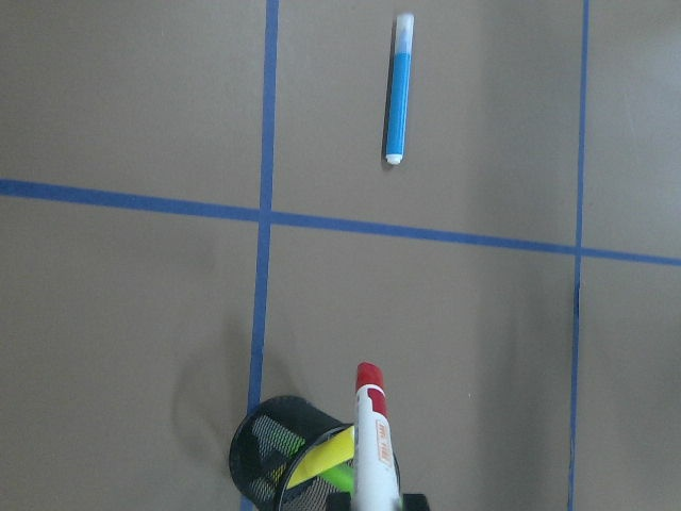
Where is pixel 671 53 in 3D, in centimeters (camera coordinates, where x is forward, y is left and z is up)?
(69.8, -47.2, 29.0)

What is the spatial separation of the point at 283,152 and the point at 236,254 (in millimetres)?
90

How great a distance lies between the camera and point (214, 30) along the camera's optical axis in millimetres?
366

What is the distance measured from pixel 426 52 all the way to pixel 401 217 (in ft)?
0.53

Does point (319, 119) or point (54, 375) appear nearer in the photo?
point (54, 375)

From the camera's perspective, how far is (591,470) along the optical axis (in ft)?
1.95

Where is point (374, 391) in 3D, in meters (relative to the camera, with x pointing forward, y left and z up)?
(0.200, -0.014, -0.054)

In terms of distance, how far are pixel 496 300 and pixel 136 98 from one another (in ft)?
1.25

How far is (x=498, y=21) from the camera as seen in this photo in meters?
0.52

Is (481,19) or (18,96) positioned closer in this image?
(18,96)

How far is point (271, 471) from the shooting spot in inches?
12.67

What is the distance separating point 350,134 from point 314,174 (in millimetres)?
51

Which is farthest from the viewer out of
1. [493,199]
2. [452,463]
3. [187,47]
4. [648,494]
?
[648,494]

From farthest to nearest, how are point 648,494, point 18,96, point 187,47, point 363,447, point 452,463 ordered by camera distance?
point 648,494 → point 452,463 → point 187,47 → point 18,96 → point 363,447

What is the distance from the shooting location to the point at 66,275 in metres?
0.32

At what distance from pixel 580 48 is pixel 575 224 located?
212 millimetres

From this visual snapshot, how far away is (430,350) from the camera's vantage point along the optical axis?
0.47 metres

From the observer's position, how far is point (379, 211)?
44.0 cm

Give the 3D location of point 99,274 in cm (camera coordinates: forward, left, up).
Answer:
(32.6, 15.9, -1.1)

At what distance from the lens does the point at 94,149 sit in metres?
0.33

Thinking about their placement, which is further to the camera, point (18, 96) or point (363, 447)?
point (18, 96)

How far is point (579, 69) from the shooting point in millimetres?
589

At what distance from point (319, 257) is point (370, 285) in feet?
0.19
